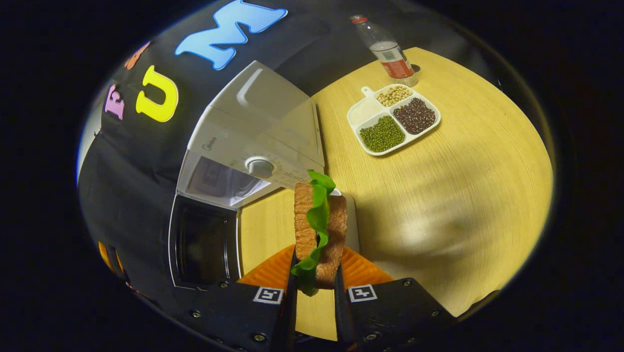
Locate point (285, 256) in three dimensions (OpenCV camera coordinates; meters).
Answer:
(-0.021, 0.071, 0.110)

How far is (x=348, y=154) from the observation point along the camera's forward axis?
0.973 ft

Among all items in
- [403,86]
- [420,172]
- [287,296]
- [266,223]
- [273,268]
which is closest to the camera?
[287,296]

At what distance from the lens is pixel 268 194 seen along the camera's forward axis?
440mm

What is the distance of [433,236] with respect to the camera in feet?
0.481

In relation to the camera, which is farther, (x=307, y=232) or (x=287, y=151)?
(x=287, y=151)

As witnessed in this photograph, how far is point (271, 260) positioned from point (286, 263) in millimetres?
11

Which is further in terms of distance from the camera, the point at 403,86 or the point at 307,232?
the point at 403,86

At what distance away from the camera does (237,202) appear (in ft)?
1.546

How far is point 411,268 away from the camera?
0.481 ft

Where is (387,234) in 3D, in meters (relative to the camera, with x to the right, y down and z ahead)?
(0.106, 0.092, 0.193)

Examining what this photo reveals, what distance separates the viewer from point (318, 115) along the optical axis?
0.412 m

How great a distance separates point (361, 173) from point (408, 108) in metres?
0.161

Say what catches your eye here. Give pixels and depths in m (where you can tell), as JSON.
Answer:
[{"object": "plastic bottle", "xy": [387, 52]}, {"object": "wooden table", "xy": [442, 195], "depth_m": 0.157}, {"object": "microwave", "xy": [252, 141], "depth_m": 0.191}]

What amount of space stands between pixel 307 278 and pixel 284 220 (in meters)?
0.270

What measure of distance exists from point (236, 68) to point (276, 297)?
2.011ft

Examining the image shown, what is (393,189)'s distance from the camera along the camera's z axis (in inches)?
8.38

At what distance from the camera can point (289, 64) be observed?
38.4cm
